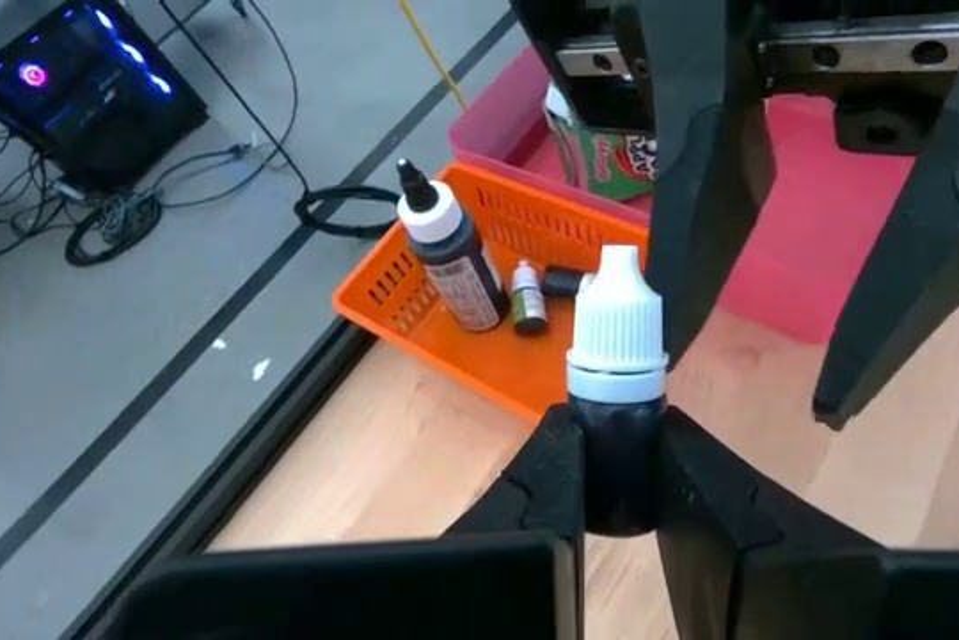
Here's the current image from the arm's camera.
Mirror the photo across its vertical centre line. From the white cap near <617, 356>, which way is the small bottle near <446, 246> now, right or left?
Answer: Right.
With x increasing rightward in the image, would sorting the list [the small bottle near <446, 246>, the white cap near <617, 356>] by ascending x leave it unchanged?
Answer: Yes.
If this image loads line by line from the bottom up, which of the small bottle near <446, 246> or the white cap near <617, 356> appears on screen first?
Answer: The white cap.
